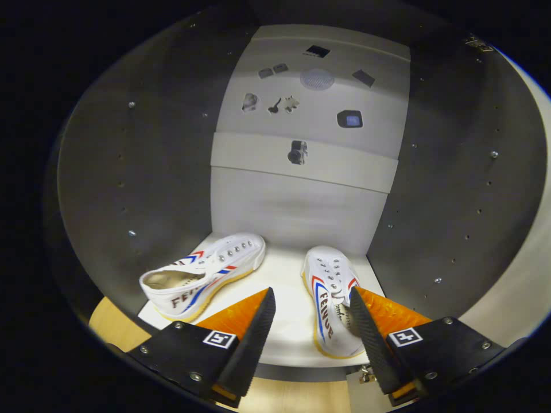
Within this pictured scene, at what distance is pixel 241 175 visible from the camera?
330 millimetres

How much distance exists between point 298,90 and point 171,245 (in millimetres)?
348

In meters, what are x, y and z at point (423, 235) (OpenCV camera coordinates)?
(0.173, 0.039, 0.170)

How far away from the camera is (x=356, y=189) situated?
300mm

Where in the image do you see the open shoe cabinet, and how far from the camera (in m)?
(458, 201), 0.117 m

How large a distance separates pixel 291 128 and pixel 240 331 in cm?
31.4

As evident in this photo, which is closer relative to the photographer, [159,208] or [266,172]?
[159,208]

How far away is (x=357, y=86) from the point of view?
24.3 cm

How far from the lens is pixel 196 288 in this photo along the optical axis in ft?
0.554

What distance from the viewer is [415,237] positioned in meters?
0.185

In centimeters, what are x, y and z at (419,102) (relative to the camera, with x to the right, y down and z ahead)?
(21.4, -20.0, 18.7)

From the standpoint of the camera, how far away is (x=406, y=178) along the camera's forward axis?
235 millimetres

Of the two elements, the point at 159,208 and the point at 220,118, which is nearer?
the point at 159,208

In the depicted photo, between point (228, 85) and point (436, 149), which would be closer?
point (436, 149)

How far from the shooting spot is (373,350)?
0.186ft

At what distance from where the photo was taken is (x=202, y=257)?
23.6 cm

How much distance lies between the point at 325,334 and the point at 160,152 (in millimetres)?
292

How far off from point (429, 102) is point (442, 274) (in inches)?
10.52
